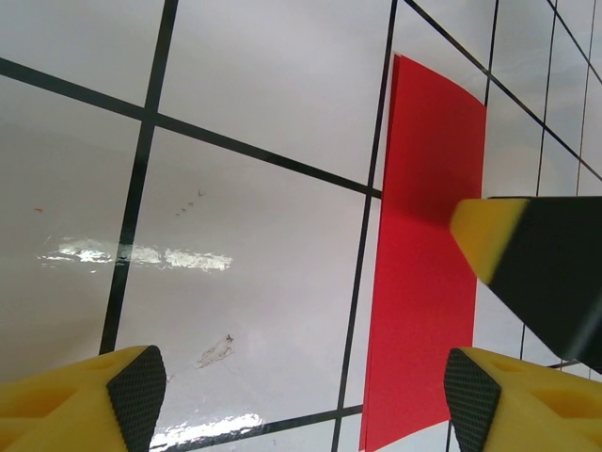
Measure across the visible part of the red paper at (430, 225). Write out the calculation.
Real size: about 19.6 cm
Edges: (412, 432), (443, 77)
Size in the image = sqrt((443 - 412)^2 + (432 - 77)^2) = 356 px
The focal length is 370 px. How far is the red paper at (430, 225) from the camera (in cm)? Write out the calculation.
Distance from the camera = focal length * real size / size in the image = 370 * 19.6 / 356 = 20.4 cm
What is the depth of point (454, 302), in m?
0.222
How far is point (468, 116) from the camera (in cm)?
22.5
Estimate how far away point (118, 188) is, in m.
0.105
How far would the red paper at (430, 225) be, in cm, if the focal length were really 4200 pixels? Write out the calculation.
Distance from the camera = focal length * real size / size in the image = 4200 * 19.6 / 356 = 231.2 cm
